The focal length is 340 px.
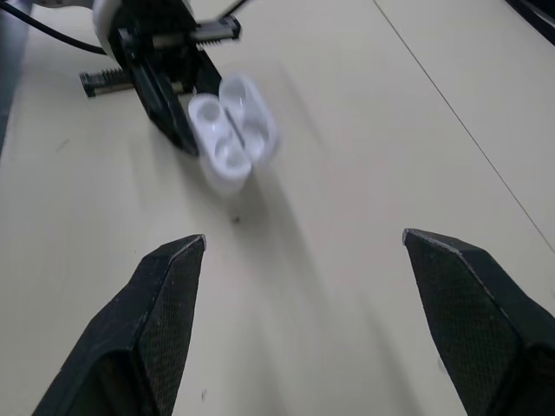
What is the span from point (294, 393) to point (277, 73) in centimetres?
27.2

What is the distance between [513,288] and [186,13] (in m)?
0.222

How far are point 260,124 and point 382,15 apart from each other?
316 mm

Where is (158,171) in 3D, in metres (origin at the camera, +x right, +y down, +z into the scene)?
(-0.091, -0.029, 0.255)

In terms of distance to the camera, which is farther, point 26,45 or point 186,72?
point 26,45

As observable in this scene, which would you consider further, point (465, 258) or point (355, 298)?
point (355, 298)

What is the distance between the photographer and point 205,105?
18.7cm

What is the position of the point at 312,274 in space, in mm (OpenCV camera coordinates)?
(22, 43, 224)

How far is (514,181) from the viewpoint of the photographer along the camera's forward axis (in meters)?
0.281

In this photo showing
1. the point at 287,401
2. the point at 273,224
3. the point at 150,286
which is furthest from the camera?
the point at 273,224

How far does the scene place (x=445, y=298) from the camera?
0.079m

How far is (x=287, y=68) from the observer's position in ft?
1.087

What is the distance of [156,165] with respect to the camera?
25.7 centimetres

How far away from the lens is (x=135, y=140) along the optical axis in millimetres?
266

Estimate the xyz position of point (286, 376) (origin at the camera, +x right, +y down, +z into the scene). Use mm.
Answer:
(4, 94, 190)

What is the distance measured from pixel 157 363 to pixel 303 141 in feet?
0.791

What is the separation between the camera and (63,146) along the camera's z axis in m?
0.257

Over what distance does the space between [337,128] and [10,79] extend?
0.934 feet

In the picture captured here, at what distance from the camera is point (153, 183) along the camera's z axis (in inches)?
9.80

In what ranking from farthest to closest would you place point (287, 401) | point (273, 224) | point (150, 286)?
point (273, 224), point (287, 401), point (150, 286)

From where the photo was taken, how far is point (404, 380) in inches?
7.59
